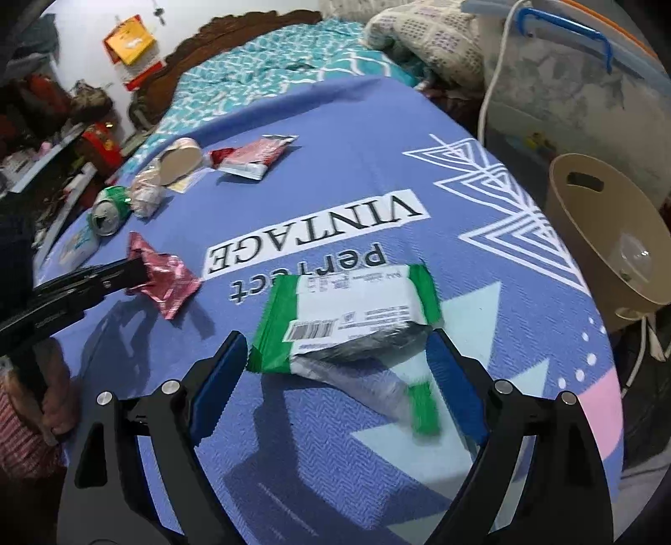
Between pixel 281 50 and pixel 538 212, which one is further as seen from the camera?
pixel 281 50

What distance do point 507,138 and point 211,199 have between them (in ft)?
1.697

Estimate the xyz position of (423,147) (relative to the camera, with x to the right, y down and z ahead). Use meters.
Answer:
(0.089, -0.122, 0.228)

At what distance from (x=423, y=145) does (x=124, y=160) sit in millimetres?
2119

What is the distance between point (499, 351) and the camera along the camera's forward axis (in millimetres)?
103

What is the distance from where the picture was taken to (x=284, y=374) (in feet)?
0.410

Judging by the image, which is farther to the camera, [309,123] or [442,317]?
[309,123]

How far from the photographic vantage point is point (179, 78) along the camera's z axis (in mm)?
1328

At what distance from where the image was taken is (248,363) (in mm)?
119

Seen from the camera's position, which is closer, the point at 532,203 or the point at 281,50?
the point at 532,203

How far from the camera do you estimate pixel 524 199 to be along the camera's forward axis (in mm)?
148

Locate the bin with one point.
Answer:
[588, 227]

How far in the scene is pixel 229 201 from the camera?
0.783 feet

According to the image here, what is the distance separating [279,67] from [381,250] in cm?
119.2

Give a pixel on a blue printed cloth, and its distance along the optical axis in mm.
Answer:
(335,138), 276 mm

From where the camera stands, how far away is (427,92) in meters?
0.440

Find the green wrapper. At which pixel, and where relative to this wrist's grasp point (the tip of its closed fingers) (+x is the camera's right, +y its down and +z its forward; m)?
(348, 310), offset (0.005, -0.016, -0.006)

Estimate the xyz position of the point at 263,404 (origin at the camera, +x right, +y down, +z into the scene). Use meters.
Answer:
(-0.037, 0.070, 0.117)

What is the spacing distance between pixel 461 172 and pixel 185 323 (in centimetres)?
24.5

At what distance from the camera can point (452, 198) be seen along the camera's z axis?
0.171 m
